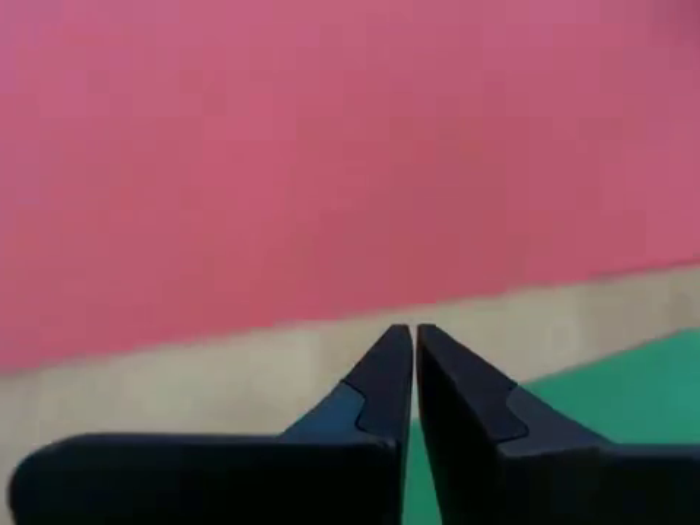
- What is the depth value of the surface at x=207, y=54? Round it.
- 18 centimeters, roughly.
- distance from camera to the surface at x=471, y=321? Round it.
- I'd say 16 centimeters.
- How far from the camera would you say the surface at x=649, y=183 is? Round it.
- I'd say 16 centimeters.
